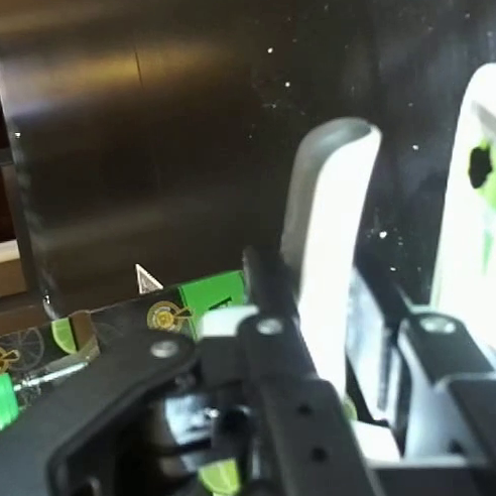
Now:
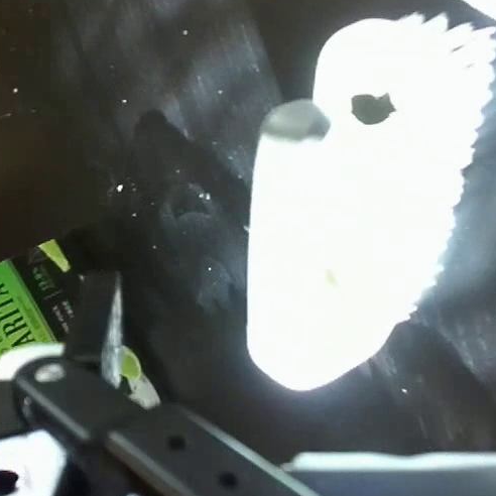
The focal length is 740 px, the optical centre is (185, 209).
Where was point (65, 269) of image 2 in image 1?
hidden
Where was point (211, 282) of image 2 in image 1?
hidden
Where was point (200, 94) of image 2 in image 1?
out of view
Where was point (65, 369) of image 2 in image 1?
on the gripper
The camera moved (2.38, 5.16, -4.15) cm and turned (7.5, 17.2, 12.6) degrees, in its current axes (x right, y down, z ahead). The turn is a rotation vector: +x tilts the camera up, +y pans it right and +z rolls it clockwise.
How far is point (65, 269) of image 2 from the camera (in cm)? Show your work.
In image 1: hidden, so can't triangulate
Estimated depth ≈ 38.0 cm
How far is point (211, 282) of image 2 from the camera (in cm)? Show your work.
In image 1: hidden, so can't triangulate
Estimated depth ≈ 32.1 cm
